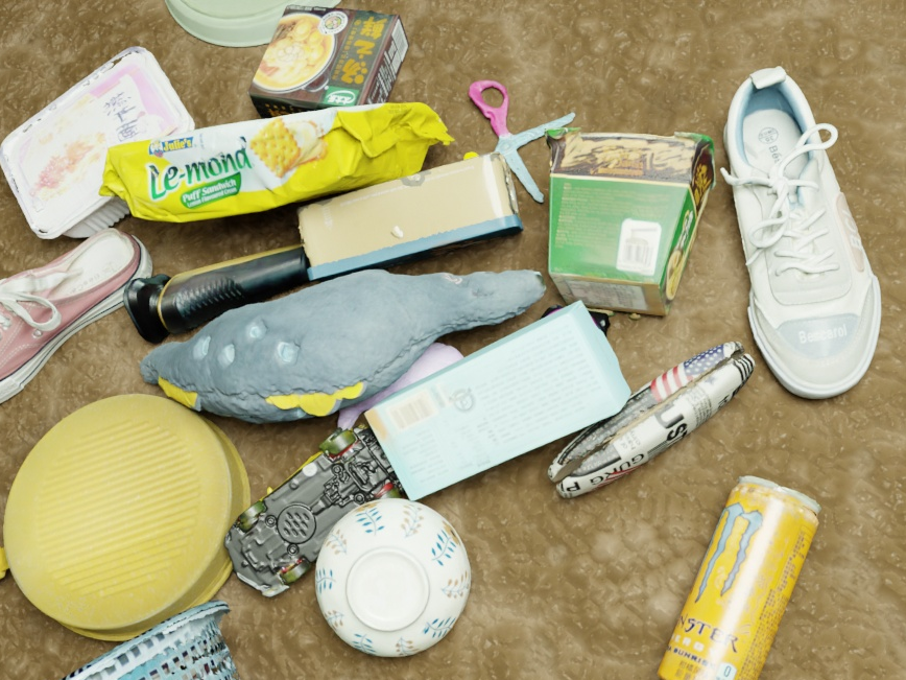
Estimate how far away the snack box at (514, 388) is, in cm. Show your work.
Edges: (389, 462), (613, 349)
Physical span ≈ 17.7 cm
Apparent span = √((613 - 389)² + (462 - 349)²) = 251 px
Focal length ≈ 960 px
Depth = focal length × physical span / apparent span = 960 × 17.7 / 251 = 67.7 cm
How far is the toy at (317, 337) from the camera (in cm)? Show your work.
Edges: (168, 396), (545, 284)
Physical span ≈ 29.5 cm
Apparent span = √((545 - 168)² + (396 - 284)²) = 393 px
Depth = focal length × physical span / apparent span = 960 × 29.5 / 393 = 72.1 cm
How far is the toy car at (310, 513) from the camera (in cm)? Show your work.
Edges: (234, 570), (383, 451)
Physical span ≈ 14.5 cm
Apparent span = √((383 - 234)² + (570 - 451)²) = 191 px
Depth = focal length × physical span / apparent span = 960 × 14.5 / 191 = 72.9 cm
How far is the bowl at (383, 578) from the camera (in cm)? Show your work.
Edges: (393, 498), (393, 657)
Physical span ≈ 11.2 cm
Apparent span = 657 - 498 = 159 px
Depth = focal length × physical span / apparent span = 960 × 11.2 / 159 = 67.6 cm
